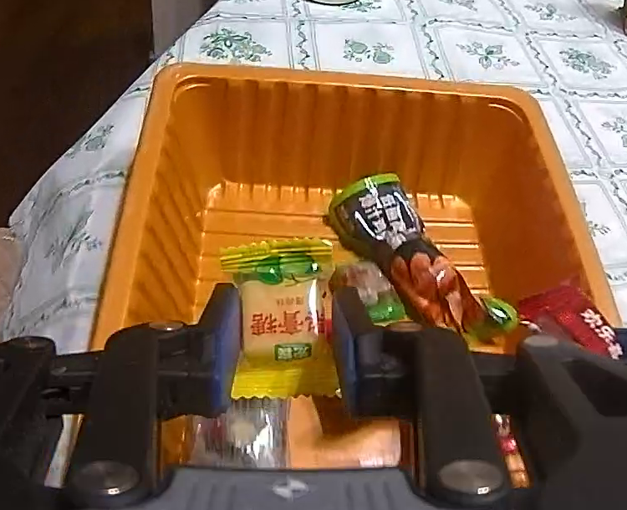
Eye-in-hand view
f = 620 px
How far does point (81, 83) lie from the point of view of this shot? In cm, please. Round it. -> 152 cm
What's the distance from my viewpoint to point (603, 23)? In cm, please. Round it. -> 53 cm
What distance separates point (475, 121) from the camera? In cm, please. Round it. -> 34 cm
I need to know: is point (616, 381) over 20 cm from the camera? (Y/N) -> N
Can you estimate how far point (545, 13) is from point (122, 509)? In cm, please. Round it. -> 59 cm
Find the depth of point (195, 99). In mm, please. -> 317 mm
